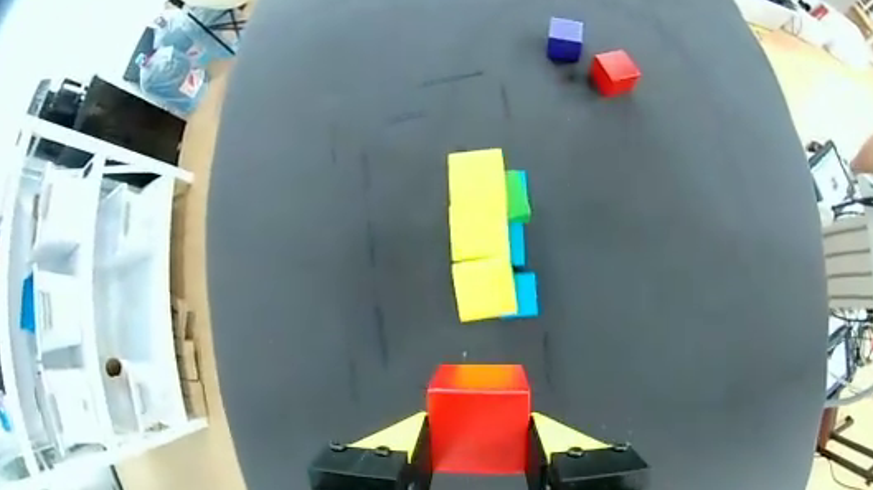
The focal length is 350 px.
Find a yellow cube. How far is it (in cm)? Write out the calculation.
Pixel: (486, 296)
Edges: (480, 259), (488, 317)
Size in pixels = √((488 - 480)² + (317 - 259)²) = 59 px
True size ≈ 3.0 cm
Distance from the camera = focal length · true size / size in pixels = 350 · 3.0 / 59 = 17.8 cm
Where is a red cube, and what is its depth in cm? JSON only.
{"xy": [614, 73], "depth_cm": 23.3}
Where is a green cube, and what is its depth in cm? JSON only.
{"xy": [519, 212], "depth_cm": 21.0}
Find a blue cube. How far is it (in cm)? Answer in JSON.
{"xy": [519, 254], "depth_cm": 24.0}
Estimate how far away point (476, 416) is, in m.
0.098
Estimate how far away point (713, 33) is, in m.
0.252
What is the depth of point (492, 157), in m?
0.185
